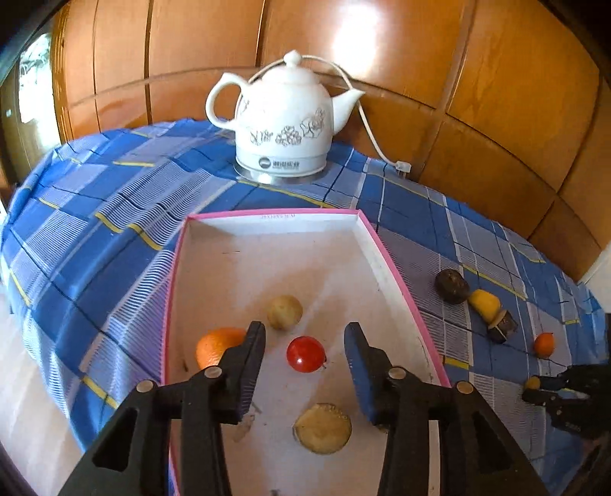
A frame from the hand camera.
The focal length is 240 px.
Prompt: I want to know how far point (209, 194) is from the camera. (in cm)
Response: The z-distance from the camera to point (209, 194) is 28.7 cm.

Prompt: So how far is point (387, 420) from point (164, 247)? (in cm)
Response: The actual distance between point (387, 420) and point (164, 247) is close to 24.3 cm.

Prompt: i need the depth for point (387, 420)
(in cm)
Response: Measured from the camera, point (387, 420) is 6.3 cm away.

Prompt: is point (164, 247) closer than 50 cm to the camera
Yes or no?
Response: Yes.

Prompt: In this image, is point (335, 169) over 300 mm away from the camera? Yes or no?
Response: Yes.

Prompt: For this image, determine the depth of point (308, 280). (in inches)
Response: From the lens, point (308, 280) is about 8.5 in away.

